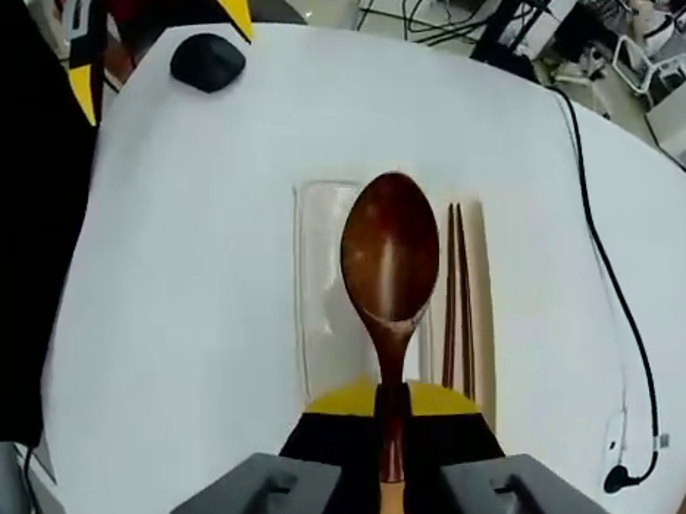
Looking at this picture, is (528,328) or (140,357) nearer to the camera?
(140,357)

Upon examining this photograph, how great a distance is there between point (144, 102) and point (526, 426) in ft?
1.596

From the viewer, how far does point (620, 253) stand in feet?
0.877

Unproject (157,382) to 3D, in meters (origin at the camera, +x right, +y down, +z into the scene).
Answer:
(-0.141, 0.093, 0.188)

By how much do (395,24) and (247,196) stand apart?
6.164 ft

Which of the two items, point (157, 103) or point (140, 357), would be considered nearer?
point (140, 357)

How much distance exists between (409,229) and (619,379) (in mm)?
324

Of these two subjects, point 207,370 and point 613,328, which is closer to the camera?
point 207,370

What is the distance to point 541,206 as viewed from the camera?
268mm

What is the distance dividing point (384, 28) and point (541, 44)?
101.9cm

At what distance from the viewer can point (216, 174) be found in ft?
0.786

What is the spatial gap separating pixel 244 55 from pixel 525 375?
428 mm

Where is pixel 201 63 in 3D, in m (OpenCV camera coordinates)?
(-0.150, -0.190, 0.246)

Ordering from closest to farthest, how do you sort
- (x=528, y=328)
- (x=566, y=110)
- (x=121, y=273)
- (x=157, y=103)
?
(x=121, y=273) → (x=528, y=328) → (x=157, y=103) → (x=566, y=110)

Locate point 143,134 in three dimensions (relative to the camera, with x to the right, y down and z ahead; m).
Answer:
(-0.202, -0.116, 0.244)

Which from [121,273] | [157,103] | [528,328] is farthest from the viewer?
[157,103]

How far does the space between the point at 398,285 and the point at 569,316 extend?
22.5 cm

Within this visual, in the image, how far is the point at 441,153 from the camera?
0.885 ft

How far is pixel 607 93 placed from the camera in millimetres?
1674

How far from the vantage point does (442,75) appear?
0.306 m

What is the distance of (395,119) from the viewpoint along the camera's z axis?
27.6 cm

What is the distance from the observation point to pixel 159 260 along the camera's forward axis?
21.4cm

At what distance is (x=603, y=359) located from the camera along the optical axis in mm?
226
